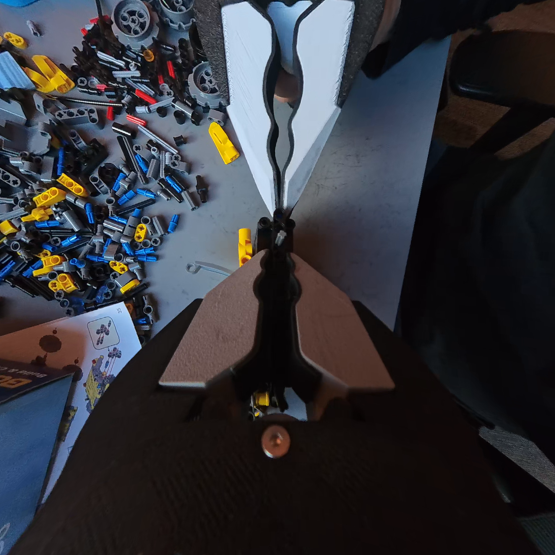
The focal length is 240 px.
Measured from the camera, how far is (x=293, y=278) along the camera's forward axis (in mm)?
107

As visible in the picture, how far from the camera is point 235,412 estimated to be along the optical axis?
8.1 cm

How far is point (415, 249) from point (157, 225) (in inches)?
11.03

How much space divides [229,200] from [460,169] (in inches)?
12.38

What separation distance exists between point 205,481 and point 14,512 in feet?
0.726

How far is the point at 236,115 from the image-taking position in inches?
4.99

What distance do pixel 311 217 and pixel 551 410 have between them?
245 mm

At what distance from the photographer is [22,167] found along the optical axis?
0.189m

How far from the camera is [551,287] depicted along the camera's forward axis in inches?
7.02

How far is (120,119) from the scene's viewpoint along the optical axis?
0.680 feet

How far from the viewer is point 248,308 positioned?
90 millimetres

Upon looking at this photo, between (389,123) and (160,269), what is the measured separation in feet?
0.847

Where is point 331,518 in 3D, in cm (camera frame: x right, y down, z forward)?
(0.9, 4.1, 4.1)

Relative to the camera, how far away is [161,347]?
7.5 cm

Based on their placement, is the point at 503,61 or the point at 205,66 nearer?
the point at 205,66

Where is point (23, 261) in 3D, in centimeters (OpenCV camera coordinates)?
(-20.0, -1.2, 18.7)

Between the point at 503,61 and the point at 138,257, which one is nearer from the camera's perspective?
the point at 138,257

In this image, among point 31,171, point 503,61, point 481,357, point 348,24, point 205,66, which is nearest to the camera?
point 348,24

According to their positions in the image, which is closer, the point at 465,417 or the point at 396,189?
the point at 396,189

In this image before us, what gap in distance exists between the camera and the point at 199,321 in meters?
0.085

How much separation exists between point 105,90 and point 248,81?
0.535ft

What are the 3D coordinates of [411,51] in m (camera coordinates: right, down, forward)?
(0.136, -0.229, 0.240)

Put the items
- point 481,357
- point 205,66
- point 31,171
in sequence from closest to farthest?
point 31,171
point 205,66
point 481,357
